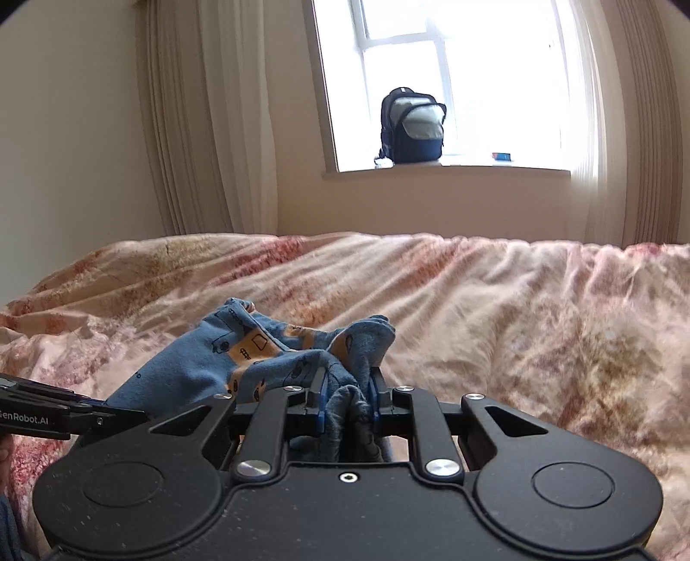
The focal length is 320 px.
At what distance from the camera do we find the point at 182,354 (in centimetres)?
20.0

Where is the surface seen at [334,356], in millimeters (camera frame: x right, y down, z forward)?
(-7, 25, 140)

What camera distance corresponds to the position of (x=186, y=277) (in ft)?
1.609

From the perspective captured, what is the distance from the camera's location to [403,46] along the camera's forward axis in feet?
5.785

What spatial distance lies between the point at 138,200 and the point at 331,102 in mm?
1446

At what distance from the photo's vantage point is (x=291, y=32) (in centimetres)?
132.3

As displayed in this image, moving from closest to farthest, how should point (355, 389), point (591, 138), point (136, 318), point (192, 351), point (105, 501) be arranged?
1. point (105, 501)
2. point (355, 389)
3. point (192, 351)
4. point (136, 318)
5. point (591, 138)

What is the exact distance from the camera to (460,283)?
14.81 inches

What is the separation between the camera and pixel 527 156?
1.560m

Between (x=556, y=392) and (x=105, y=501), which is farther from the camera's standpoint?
(x=556, y=392)

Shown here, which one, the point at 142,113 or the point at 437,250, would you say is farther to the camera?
the point at 142,113

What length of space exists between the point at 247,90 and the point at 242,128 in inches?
8.85

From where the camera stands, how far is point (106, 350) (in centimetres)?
37.0

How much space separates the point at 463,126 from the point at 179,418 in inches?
88.62

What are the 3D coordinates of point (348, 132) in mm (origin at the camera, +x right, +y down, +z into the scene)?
(-7, -959, 1706)

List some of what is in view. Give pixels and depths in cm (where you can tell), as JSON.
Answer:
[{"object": "pants", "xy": [259, 358]}, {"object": "dark blue backpack", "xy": [412, 127], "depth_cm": 147.5}, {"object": "bed", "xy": [496, 311], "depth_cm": 31.3}]

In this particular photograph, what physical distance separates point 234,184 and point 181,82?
2.679ft

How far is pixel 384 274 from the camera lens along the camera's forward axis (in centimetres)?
41.8
